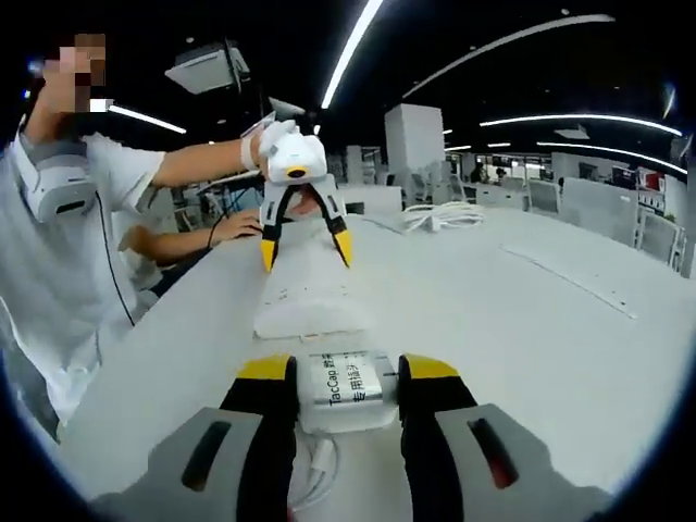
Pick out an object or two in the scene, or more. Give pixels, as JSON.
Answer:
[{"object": "white cable", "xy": [315, 473]}]

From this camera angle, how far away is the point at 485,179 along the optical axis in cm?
434.0

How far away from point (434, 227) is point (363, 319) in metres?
0.352

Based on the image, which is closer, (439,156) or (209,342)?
(209,342)

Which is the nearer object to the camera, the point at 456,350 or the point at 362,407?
the point at 362,407

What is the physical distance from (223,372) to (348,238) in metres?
0.233

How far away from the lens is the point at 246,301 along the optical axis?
0.793 feet

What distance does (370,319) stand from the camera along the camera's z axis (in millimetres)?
199

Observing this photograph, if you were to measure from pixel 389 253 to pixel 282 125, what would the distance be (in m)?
0.247

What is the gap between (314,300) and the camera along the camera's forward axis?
180 millimetres

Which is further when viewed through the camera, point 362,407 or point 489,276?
point 489,276

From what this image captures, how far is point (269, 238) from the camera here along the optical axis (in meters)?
0.298

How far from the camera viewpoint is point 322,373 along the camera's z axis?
9.6cm

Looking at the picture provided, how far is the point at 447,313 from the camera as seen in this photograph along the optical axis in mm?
195

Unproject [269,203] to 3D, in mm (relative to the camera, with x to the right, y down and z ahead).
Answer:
(-110, -78, 299)

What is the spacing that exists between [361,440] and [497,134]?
233.83 inches

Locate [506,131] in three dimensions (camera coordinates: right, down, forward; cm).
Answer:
(356.8, -292.2, 367.1)

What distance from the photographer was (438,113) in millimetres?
3962
